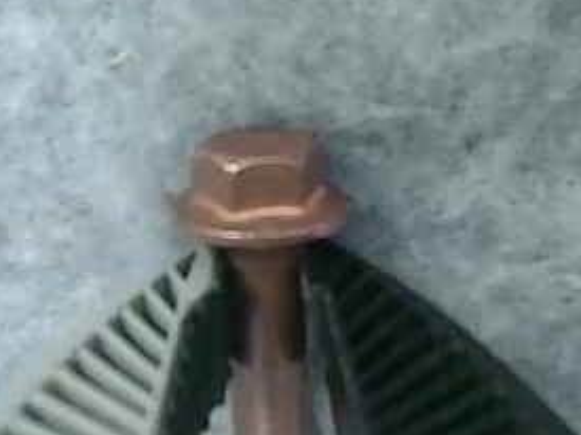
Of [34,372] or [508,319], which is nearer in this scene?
[34,372]

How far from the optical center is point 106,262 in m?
0.123

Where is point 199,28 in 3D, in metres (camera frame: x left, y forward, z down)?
(0.011, 0.116, -0.023)

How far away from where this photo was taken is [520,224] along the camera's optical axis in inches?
4.79

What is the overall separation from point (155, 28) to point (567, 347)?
67mm

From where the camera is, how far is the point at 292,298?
11.6cm

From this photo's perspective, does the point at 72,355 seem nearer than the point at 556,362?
Yes

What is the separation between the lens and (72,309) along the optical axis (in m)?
0.125

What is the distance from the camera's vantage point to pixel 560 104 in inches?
4.64

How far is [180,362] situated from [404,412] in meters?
0.024

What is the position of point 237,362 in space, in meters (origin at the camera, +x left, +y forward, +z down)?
(0.006, 0.118, 0.018)

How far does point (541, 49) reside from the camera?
0.116 m

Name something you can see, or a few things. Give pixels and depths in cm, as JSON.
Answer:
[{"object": "copper bolt", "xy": [265, 281], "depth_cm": 11.4}]

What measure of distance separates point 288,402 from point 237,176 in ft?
0.097

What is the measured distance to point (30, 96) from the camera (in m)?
0.118

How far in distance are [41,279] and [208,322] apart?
1.06 inches

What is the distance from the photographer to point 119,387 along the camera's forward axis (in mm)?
99
